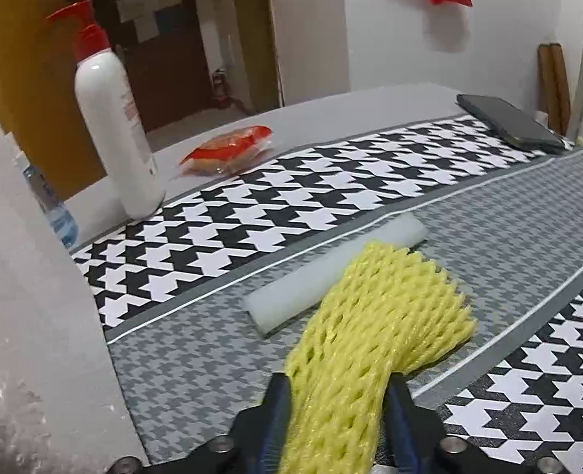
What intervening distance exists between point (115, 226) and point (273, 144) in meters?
0.171

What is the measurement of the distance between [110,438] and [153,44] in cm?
378.1

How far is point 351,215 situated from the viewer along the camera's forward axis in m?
0.212

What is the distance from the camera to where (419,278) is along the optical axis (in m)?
0.134

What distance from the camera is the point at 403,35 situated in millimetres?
1135

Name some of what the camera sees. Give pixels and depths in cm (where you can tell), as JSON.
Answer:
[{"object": "white foam stick", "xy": [334, 267], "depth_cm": 16.1}, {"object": "counter", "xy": [575, 353], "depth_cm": 10.6}, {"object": "yellow foam net", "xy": [377, 332]}]

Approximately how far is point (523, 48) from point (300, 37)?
1.263 metres

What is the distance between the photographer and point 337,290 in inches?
5.50

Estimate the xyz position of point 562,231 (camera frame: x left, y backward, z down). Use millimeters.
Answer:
(-185, -172, -13)

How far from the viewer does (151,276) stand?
0.203 meters

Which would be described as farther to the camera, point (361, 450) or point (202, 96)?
point (202, 96)

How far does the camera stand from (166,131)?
10.581ft

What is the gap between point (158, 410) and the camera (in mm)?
128

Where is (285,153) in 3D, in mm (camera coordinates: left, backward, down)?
(7, -302, -78)

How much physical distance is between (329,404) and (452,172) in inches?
8.45

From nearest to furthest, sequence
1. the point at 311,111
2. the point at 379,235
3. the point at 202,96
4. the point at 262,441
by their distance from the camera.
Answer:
the point at 262,441
the point at 379,235
the point at 311,111
the point at 202,96

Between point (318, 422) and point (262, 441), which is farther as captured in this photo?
point (318, 422)

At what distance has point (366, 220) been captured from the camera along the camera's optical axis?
205 mm
